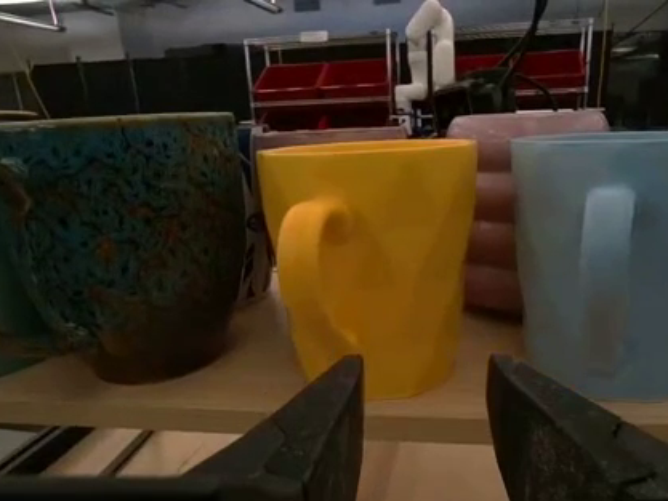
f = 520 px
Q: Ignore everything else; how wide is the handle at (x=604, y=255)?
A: For the handle at (x=604, y=255), the width is 1.4 cm.
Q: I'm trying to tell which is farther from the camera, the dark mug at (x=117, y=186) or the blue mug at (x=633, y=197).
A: Between the blue mug at (x=633, y=197) and the dark mug at (x=117, y=186), the one that lies farther from the camera is the dark mug.
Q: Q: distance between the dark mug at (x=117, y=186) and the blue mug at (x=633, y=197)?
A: The actual distance between the dark mug at (x=117, y=186) and the blue mug at (x=633, y=197) is close to 18.1 cm.
